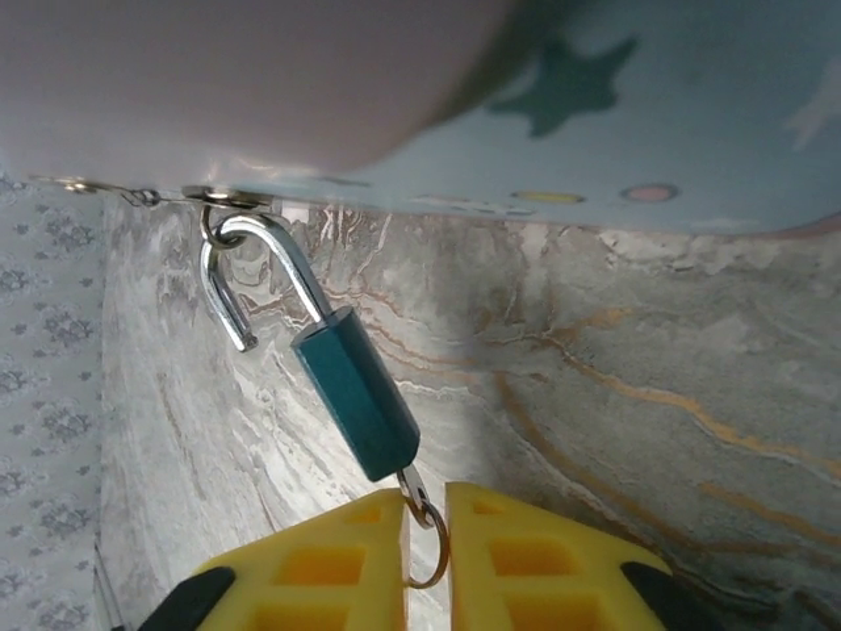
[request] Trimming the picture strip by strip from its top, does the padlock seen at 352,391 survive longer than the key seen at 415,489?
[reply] No
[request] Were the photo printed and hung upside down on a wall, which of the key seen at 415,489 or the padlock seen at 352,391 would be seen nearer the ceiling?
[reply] The key
